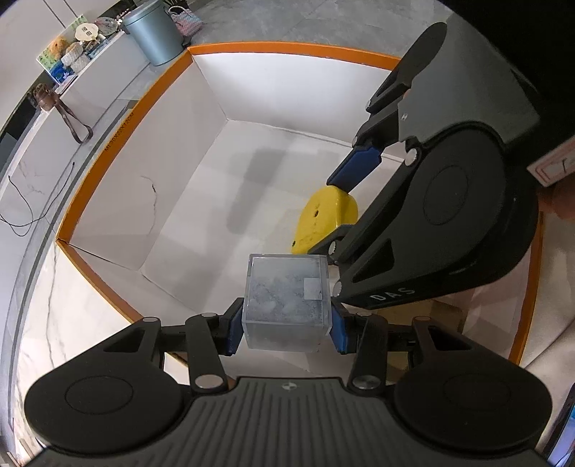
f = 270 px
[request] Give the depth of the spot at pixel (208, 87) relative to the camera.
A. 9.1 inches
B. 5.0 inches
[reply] A
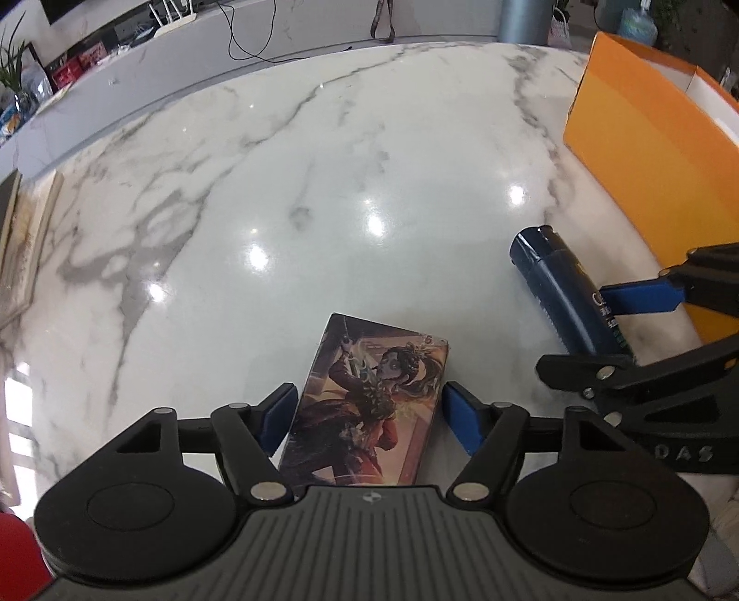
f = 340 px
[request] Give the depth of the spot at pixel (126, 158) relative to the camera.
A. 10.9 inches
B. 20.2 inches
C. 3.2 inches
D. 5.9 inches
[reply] A
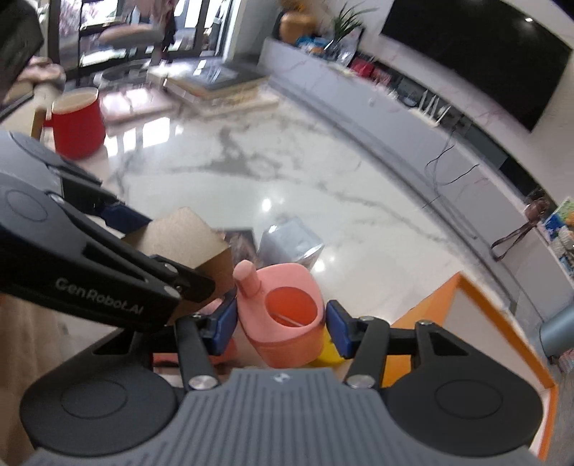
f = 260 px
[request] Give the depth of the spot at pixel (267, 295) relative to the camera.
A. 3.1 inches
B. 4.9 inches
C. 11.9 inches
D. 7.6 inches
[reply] B
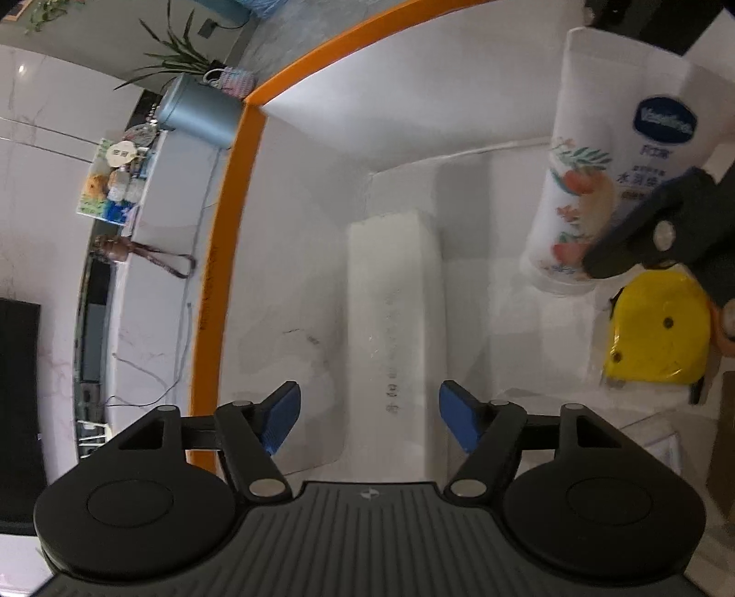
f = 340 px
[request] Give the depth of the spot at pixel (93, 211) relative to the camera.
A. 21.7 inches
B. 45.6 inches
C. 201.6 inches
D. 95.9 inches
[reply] B
